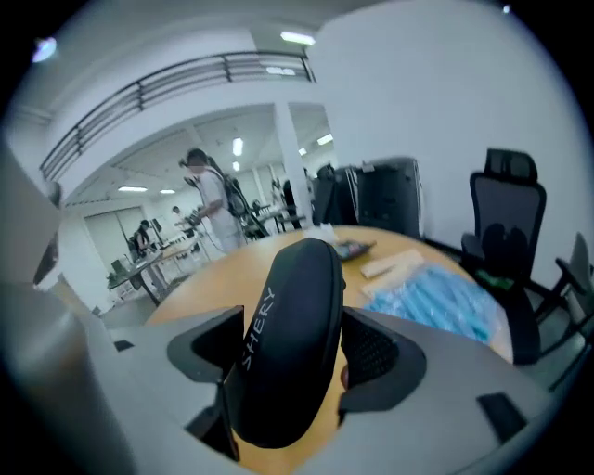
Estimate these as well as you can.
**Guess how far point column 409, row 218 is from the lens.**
1.046 metres

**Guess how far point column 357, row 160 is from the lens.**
1.877 metres

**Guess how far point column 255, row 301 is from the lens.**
0.348 metres

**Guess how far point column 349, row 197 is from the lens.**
1.754 metres

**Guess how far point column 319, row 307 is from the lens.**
0.094 metres

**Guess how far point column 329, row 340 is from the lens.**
0.089 metres

